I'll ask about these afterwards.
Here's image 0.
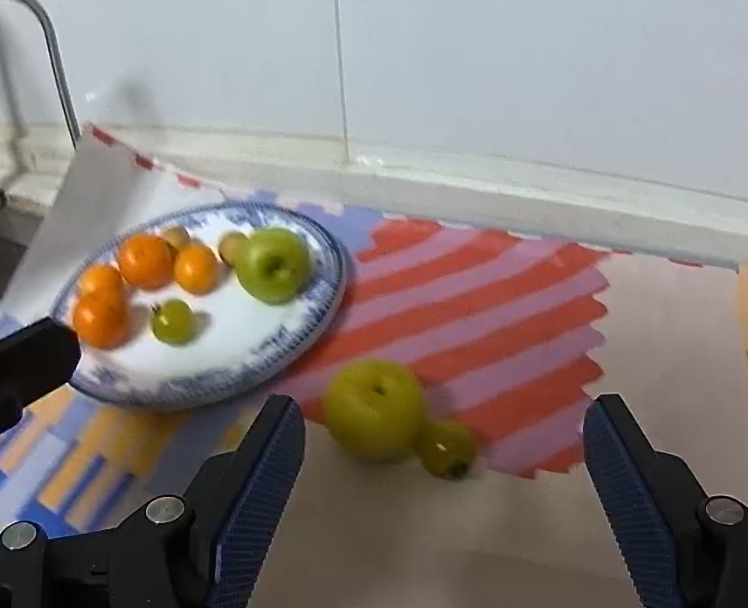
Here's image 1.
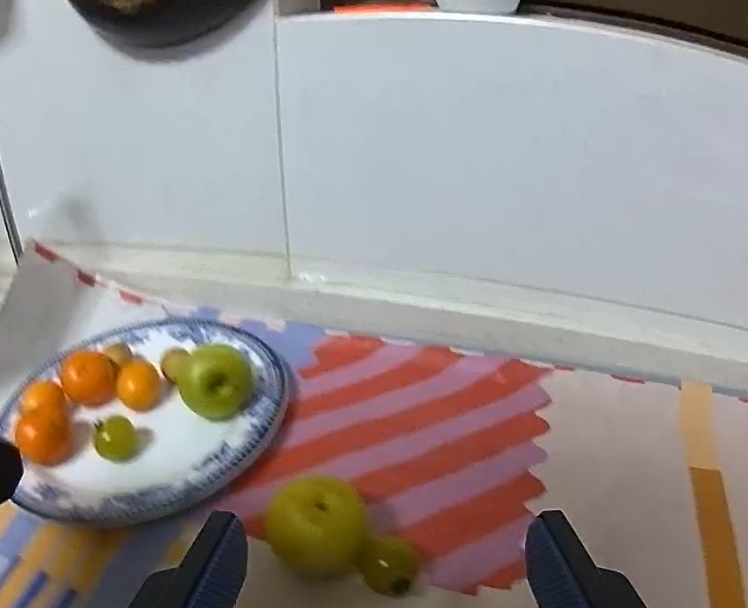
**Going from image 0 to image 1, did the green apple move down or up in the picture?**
down

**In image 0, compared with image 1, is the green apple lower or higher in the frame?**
higher

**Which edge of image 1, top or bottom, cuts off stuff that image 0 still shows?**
bottom

